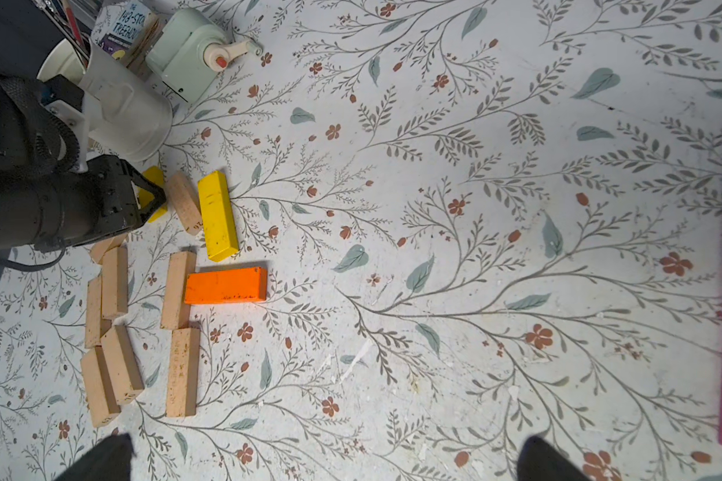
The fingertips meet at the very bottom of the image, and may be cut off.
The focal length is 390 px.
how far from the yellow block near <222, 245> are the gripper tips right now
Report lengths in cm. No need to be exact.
32cm

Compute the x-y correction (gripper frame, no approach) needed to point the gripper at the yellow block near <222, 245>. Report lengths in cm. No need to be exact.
left by 11cm, then down by 9cm

